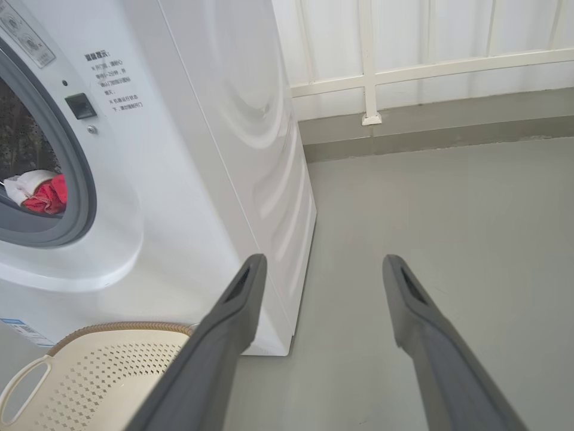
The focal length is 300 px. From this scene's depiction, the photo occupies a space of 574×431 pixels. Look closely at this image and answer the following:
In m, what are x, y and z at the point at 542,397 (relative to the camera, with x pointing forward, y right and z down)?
(0.375, 0.380, 0.272)

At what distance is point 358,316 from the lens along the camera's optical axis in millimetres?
575

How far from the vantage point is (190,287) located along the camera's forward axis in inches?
16.75

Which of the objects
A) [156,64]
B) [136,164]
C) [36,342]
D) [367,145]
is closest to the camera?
[156,64]

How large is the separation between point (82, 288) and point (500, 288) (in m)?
0.755

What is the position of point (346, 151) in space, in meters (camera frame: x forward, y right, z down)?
(1.128, 0.227, -0.245)

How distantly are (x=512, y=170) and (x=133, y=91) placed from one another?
997 mm

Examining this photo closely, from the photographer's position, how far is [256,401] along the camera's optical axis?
49.2 cm

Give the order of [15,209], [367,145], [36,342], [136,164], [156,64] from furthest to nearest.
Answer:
1. [367,145]
2. [36,342]
3. [15,209]
4. [136,164]
5. [156,64]

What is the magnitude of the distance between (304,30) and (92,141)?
102.2 cm

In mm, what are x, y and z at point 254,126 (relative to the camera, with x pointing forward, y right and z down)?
(462, -48, -134)

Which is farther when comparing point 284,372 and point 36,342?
point 36,342

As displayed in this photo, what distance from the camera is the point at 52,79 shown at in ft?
0.972

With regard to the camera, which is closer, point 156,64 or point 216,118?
point 156,64

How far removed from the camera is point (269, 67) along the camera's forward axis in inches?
21.73

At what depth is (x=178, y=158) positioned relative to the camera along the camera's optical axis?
0.299 m

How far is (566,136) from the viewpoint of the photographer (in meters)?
0.918

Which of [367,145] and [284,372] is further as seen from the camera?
[367,145]

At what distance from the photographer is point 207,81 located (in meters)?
0.339

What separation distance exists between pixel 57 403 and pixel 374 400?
1.749 feet

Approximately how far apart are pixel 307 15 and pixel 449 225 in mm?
897

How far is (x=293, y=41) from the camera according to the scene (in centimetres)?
114.9

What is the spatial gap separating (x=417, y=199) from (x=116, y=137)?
765 millimetres
